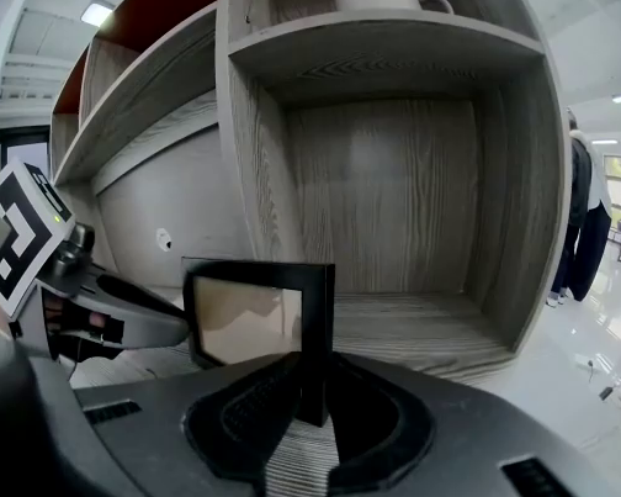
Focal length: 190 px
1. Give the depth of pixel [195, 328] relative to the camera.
0.146 m
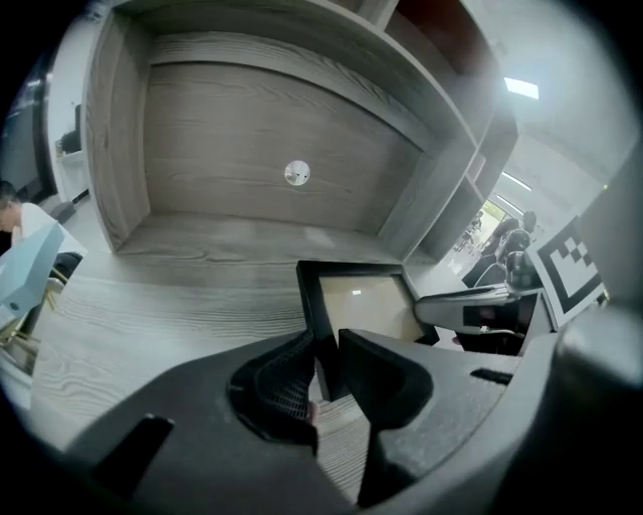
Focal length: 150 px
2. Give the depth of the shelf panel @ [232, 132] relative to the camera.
0.194 m
